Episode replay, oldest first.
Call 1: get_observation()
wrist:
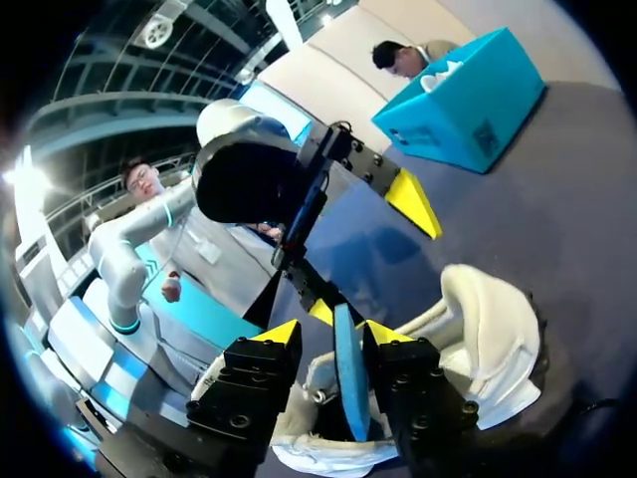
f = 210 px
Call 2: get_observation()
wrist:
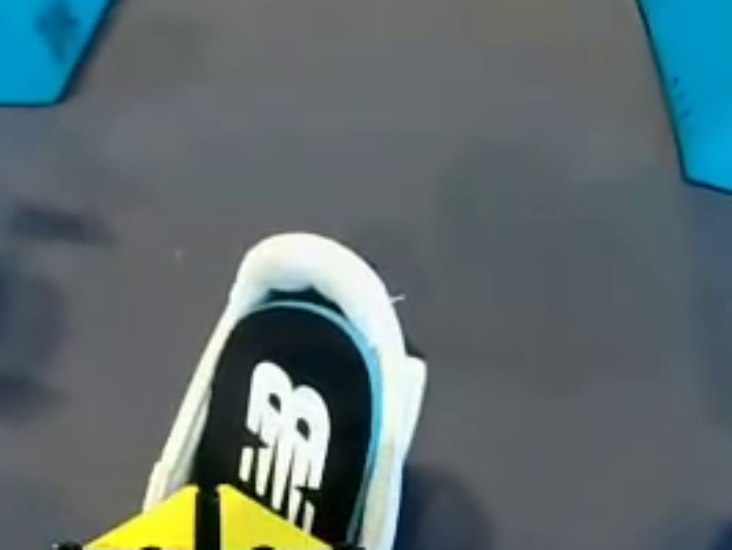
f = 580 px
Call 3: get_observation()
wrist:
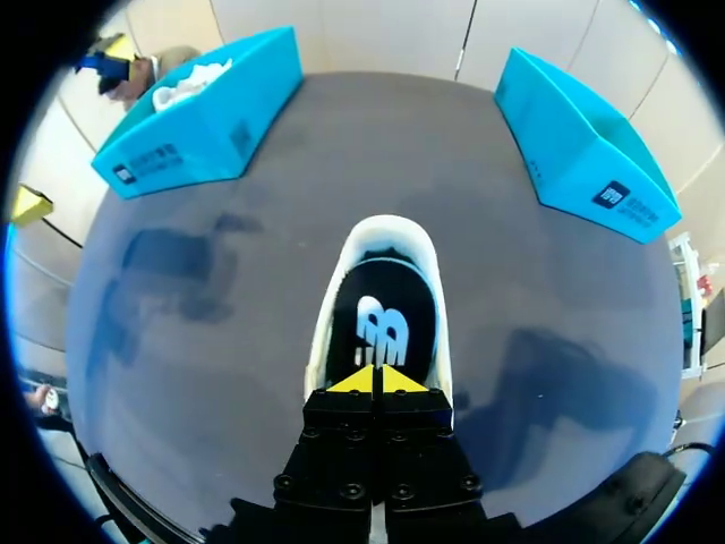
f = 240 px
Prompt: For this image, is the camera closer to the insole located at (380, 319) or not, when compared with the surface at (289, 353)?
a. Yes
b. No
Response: a

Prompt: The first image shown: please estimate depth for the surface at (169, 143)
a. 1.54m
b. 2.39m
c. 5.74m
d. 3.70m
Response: d

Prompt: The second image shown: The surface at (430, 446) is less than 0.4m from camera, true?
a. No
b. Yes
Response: b

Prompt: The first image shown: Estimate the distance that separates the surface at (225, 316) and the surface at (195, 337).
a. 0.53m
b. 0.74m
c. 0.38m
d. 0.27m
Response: a

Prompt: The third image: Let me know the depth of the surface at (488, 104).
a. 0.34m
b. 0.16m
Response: a

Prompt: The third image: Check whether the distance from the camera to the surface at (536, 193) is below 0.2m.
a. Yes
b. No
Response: b

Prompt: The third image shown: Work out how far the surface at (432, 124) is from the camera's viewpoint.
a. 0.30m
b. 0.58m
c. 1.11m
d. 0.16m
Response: a

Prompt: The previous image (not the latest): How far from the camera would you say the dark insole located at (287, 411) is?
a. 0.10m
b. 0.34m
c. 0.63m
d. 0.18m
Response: d

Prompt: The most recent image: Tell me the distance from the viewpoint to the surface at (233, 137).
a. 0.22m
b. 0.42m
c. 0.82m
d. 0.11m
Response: a

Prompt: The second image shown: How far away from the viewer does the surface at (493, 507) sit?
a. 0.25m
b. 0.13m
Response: a

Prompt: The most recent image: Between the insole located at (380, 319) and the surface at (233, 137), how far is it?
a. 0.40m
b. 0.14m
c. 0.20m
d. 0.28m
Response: d

